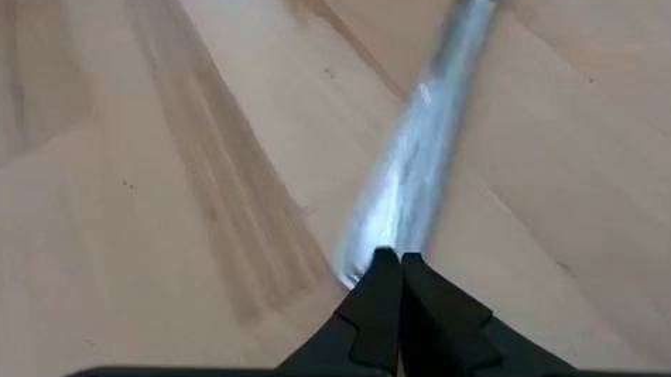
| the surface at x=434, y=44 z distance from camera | 12.4 centimeters |
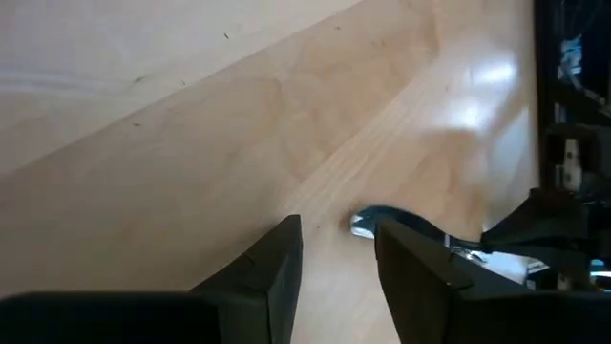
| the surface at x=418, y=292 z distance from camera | 7.1 centimeters |
